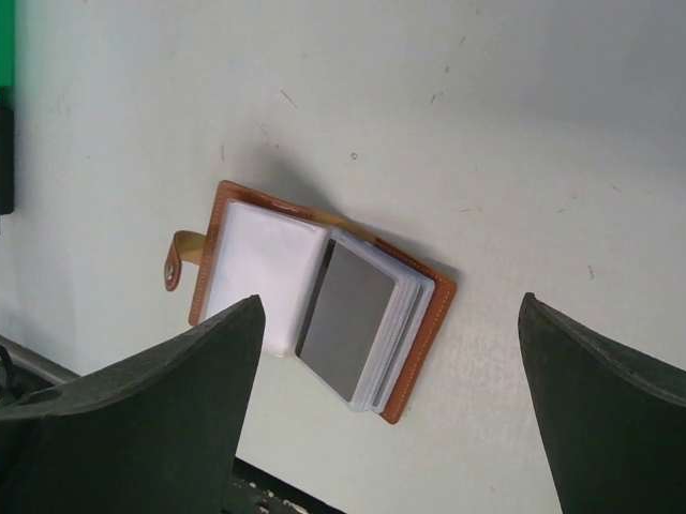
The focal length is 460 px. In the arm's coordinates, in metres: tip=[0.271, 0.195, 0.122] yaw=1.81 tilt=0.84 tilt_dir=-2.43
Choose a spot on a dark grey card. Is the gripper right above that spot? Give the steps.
Dark grey card: at (354, 288)
Spot straight below the gripper: (485, 257)
Error right in the image ~ -0.071 m
Error up in the image ~ -0.021 m
Image right, in the arm's axes = (cos(yaw), sin(yaw)) = (cos(1.81), sin(1.81)) = (-0.237, 0.972)
Image up, in the arm's axes = (-sin(yaw), cos(yaw)) = (-0.972, -0.237)
Move = error right * image right + error up * image up = -0.071 * (-0.237, 0.972) + (-0.021) * (-0.972, -0.237) = (0.037, -0.064) m
New position = tip + move = (0.271, 0.195) + (0.037, -0.064) = (0.308, 0.131) m
Distance to move = sqrt(0.037**2 + (-0.064)**2) = 0.074 m
Lined up (within 0.02 m)? 0.074 >= 0.02, so no
